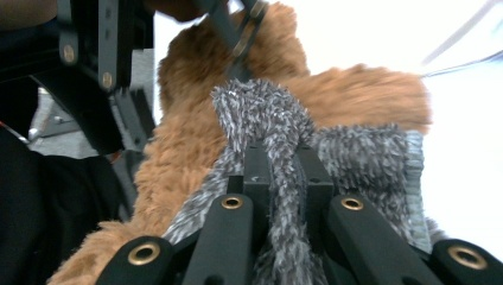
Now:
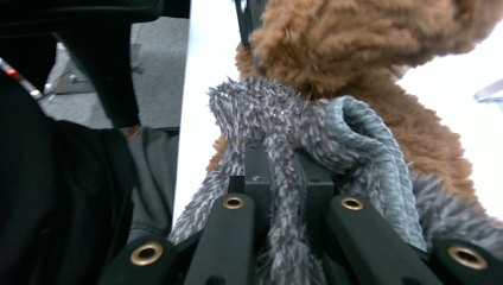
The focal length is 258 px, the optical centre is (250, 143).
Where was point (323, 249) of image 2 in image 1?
on the gripper
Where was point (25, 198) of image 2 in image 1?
[15, 224]
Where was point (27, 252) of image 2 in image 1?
[21, 272]
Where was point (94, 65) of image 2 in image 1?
[72, 100]
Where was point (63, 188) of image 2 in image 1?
[51, 212]
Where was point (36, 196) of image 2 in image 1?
[25, 221]
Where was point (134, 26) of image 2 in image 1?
hidden
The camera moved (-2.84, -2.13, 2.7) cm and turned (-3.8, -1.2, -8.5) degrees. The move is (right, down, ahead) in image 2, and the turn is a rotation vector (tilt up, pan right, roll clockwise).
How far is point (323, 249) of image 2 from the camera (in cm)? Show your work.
Match in image 1: it moves with the camera, so can't triangulate
Depth: about 7.5 cm
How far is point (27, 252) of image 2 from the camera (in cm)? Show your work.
Match in image 1: (21, 272)
Lens distortion: small
With the camera's turn undone = (21, 272) rotated by (3.8, 1.2, 8.5) degrees = (22, 216)
Disparity in y = 216 - 252 = -36 px
Pixels from centre = 216 - 143 = 73 px
Depth = (focal length * move down - pixels from centre * move ahead) / disparity = (258 * (-2.13) - 73 * 2.7) / (-36) = (-549.54 - 197.1) / (-36) = -746.64 / (-36) = 20.7 cm
